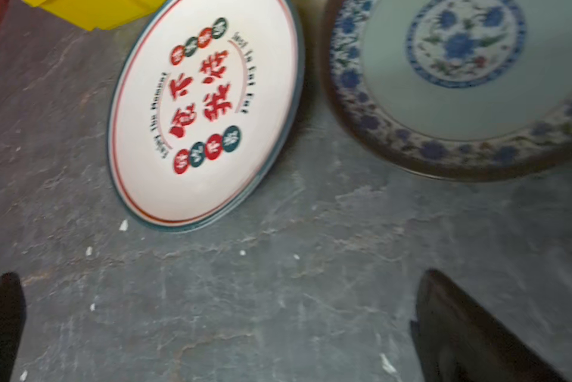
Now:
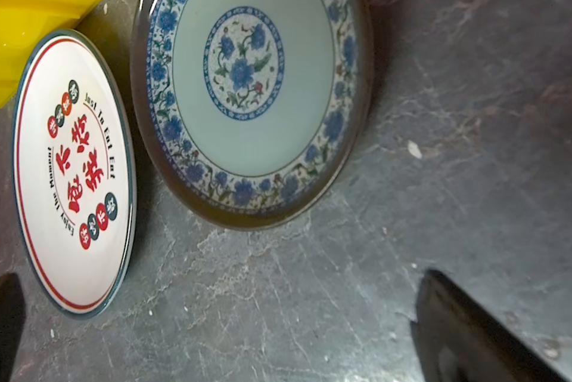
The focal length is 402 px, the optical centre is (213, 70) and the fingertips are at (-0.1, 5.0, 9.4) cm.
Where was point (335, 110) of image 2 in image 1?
out of view
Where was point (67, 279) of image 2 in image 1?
[147, 194]
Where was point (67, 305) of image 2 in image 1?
[144, 216]
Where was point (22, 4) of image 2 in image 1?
out of view
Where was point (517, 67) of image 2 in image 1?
out of view
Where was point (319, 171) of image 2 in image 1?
[557, 143]
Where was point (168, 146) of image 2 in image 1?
[343, 92]
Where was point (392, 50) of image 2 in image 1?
out of view
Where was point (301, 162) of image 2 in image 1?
[523, 135]
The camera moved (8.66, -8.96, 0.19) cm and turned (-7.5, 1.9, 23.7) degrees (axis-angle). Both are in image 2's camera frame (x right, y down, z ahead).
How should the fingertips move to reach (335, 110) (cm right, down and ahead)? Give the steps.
Same point in image 1: out of view, so can't triangulate
Estimated depth ≈ 16.4 cm
Right of the camera = (x − centre x) × depth / focal length = (335 − 213) × 16.4 / 402 = 5.0 cm
Down from the camera = (y − centre y) × depth / focal length = (110 − 70) × 16.4 / 402 = 1.6 cm
From the fingertips = (right, down, depth) − fingertips = (5.0, 1.6, 16.4) − (-0.1, 5.0, 9.4) = (5.1, -3.4, 7.0) cm
Would closing now pinch that exact spot? no
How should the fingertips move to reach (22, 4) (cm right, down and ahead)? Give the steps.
Same point in image 1: out of view, so can't triangulate
Estimated depth ≈ 27.4 cm
Right of the camera ≈ -13.1 cm
Down from the camera ≈ -4.2 cm
From the fingertips = (right, down, depth) − fingertips = (-13.1, -4.2, 27.4) − (-0.1, 5.0, 9.4) = (-13.0, -9.2, 18.0) cm
Would closing now pinch that exact spot? no
